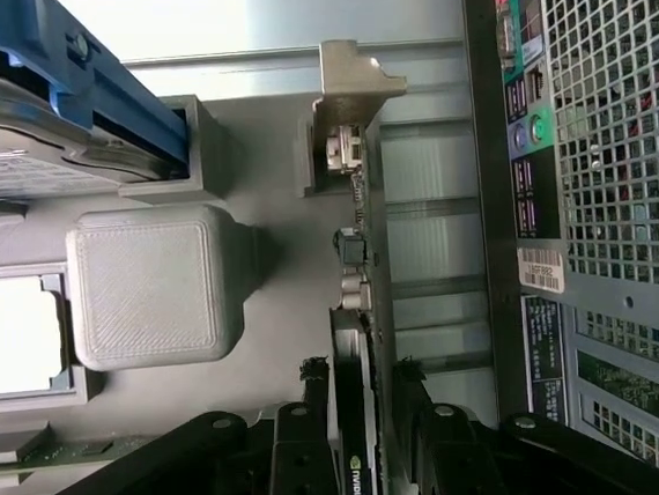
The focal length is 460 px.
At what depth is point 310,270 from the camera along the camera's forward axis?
0.722 ft

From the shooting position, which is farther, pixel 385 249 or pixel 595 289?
pixel 385 249

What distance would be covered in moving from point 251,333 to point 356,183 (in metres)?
0.100

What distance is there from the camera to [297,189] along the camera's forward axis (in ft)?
0.715

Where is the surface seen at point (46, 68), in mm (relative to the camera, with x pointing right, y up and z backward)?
(-49, 31, -79)

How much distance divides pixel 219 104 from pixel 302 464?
0.589ft

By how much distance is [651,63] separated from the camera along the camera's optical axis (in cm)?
12.2

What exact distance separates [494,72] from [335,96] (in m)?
0.138

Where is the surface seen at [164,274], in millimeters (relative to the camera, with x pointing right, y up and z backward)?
(-28, -5, -79)

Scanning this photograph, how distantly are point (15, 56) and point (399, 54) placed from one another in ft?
0.605

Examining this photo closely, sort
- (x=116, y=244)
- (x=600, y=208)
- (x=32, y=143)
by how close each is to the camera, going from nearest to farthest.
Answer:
(x=116, y=244)
(x=32, y=143)
(x=600, y=208)

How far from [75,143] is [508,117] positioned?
0.177 meters

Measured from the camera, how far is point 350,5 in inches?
8.71

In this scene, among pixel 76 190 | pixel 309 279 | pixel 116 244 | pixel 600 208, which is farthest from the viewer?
pixel 309 279

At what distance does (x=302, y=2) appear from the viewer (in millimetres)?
221

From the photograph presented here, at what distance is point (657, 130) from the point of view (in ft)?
0.403

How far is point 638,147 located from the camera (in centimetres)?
13.2

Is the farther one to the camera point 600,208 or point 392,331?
point 392,331

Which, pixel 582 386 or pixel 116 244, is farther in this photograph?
pixel 582 386

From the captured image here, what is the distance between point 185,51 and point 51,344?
0.149 metres

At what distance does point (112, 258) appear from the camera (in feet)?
0.258

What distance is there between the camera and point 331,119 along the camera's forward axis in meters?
0.130

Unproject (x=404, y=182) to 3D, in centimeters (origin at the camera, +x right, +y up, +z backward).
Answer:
(3.7, 3.2, -22.5)
